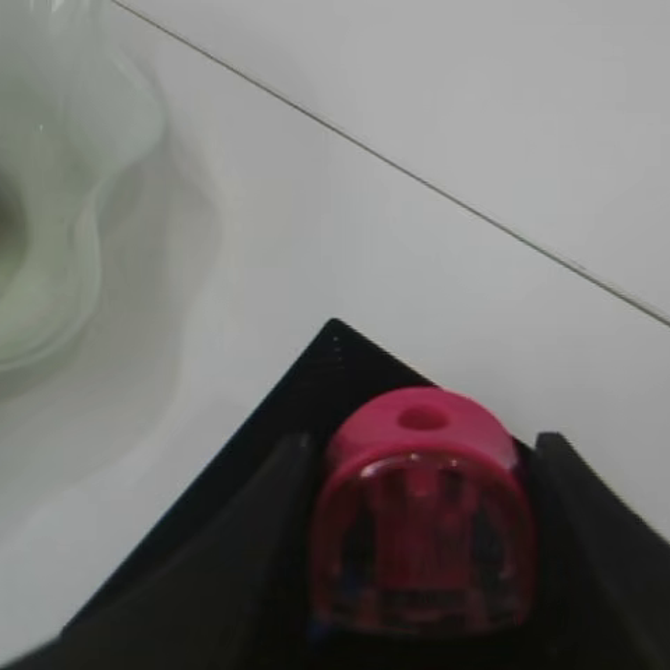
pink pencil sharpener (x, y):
(423, 510)
